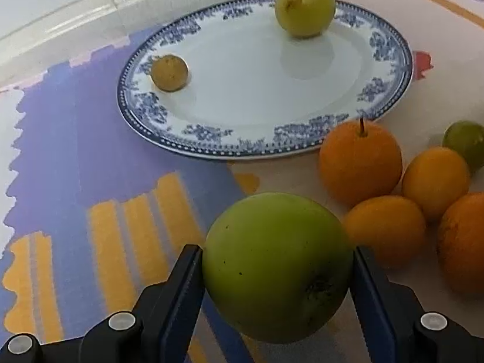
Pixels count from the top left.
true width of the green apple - 4.5 centimetres
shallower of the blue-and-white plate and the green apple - the green apple
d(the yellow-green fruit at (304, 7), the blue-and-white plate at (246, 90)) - 8.3 centimetres
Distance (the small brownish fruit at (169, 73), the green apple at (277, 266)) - 18.7 centimetres
